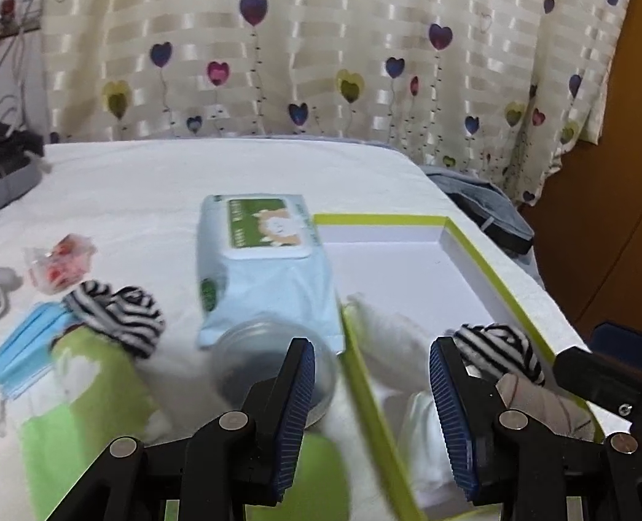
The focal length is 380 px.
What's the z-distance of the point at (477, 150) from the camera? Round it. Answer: 91 cm
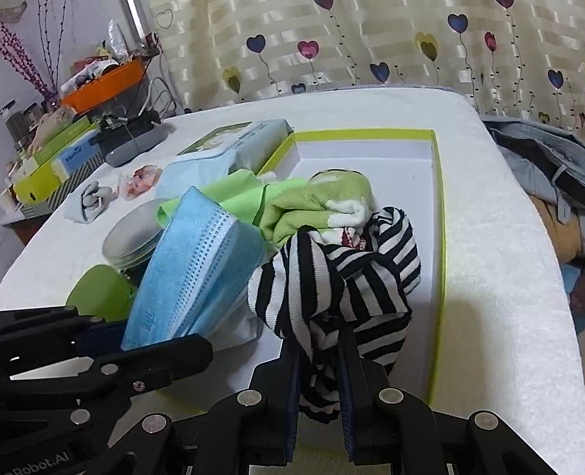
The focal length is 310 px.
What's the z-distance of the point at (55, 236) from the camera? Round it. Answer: 42 cm
